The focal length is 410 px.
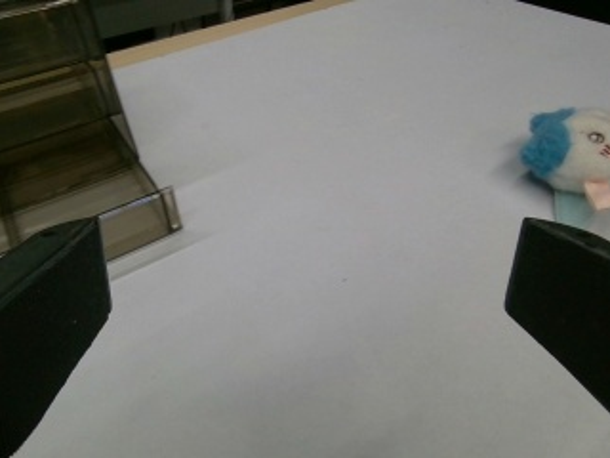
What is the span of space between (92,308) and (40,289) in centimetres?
1.5

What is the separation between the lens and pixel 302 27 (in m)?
0.43

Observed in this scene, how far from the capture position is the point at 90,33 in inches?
7.97

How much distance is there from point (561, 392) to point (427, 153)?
0.511ft

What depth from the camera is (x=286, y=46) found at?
1.278ft

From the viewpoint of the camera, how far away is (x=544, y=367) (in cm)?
16.9

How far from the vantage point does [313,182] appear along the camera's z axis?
247mm

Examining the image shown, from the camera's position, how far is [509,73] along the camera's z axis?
0.36 m

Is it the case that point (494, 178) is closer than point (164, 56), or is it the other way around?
point (494, 178)

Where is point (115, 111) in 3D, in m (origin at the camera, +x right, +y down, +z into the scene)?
(-0.113, -0.070, 0.237)

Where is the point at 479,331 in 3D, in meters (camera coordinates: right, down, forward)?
(0.074, 0.043, 0.180)

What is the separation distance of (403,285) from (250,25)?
352 mm

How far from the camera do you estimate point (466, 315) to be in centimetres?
18.4

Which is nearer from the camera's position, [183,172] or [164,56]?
[183,172]

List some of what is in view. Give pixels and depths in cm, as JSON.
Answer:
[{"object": "smoky plastic organizer box", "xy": [0, 144], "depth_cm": 20.9}]

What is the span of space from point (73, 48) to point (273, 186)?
4.99 inches

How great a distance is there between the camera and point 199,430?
0.15 meters
